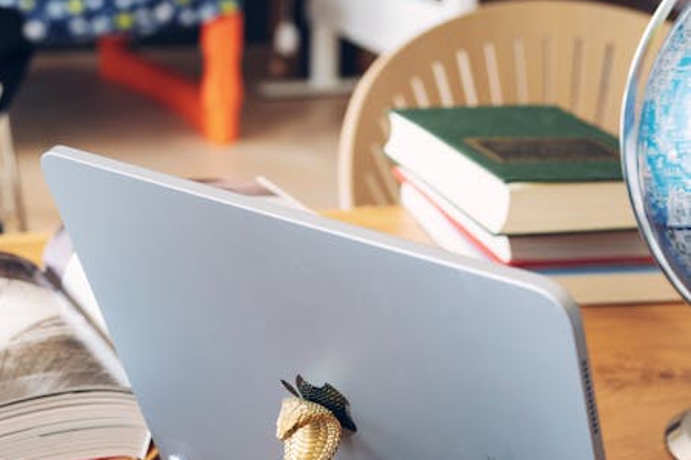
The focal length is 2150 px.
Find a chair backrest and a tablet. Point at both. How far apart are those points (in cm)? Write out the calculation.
Chair backrest: pixel (490, 74), depth ~ 162.2 cm
Tablet: pixel (403, 373), depth ~ 78.2 cm
Difference in the image plane ~ 28.9 cm
Depth difference = 162.2 - 78.2 = 84.0 cm
Straight-line distance = sqrt(difference in the image plane**2 + depth difference**2) = sqrt(28.9**2 + 84.0**2) = 88.8 cm
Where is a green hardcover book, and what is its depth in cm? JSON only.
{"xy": [517, 166], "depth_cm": 111.0}
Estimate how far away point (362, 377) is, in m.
0.80
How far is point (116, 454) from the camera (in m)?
0.97
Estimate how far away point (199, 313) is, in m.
0.85
